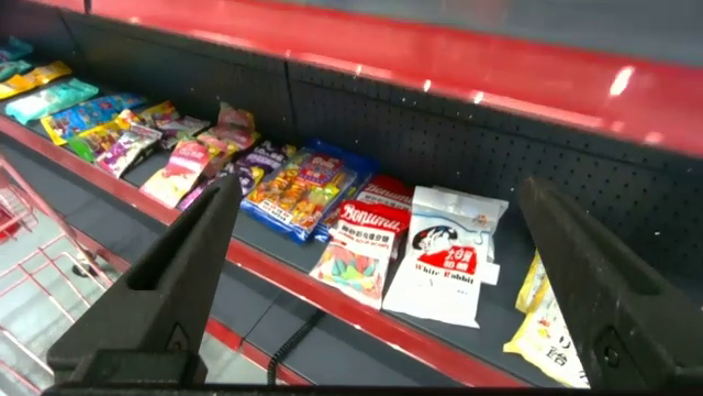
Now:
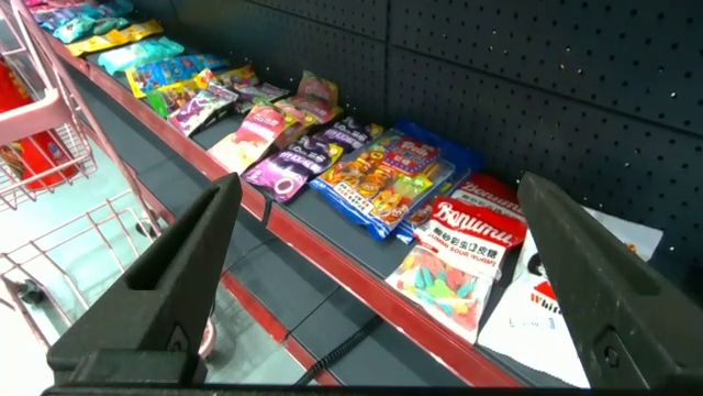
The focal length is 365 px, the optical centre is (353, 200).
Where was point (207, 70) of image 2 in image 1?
[127, 111]
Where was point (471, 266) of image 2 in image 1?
[372, 251]
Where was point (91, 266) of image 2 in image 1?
[29, 317]
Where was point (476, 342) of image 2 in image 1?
[381, 308]
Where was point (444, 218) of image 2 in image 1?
[349, 217]
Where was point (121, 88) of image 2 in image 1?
[38, 137]
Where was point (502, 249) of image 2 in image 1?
[392, 234]
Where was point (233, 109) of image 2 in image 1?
[159, 146]
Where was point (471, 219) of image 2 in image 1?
[369, 214]
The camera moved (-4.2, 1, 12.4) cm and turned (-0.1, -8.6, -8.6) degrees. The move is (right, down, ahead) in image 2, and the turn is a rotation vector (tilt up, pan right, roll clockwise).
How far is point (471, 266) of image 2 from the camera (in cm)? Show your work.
In image 1: (372, 251)
Lens distortion: small
Corrected for the turn = (372, 251) rotated by (0.1, 8.6, 8.6) degrees = (420, 258)
Parallax in x = 420 - 471 = -51 px
Pixels from centre = 420 - 353 = 67 px
Depth = (focal length × move right - pixels from centre × move ahead) / parallax = (365 × (-4.2) - 67 × 12.4) / (-51) = (-1533 - 830.8) / (-51) = -2363.8 / (-51) = 46.3 cm
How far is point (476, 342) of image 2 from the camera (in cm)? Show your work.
In image 1: (381, 308)
Lens distortion: small
Corrected for the turn = (381, 308) rotated by (0.1, 8.6, 8.6) degrees = (420, 317)
Parallax in x = 420 - 476 = -56 px
Pixels from centre = 420 - 353 = 67 px
Depth = (focal length × move right - pixels from centre × move ahead) / parallax = (365 × (-4.2) - 67 × 12.4) / (-56) = (-1533 - 830.8) / (-56) = -2363.8 / (-56) = 42.2 cm
